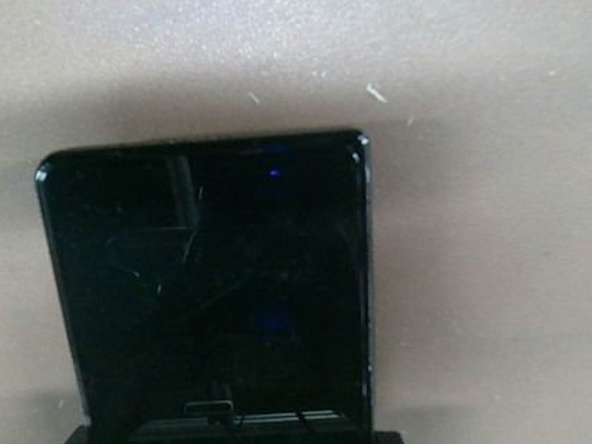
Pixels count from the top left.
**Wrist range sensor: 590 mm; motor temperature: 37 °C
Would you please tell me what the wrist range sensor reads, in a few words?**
It reads 590 mm.

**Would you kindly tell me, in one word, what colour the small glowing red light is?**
Blue

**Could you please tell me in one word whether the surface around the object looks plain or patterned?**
Plain

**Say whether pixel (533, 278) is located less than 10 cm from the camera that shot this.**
no

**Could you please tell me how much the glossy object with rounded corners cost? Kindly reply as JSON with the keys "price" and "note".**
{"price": null, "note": "The price can't be told from the photo."}

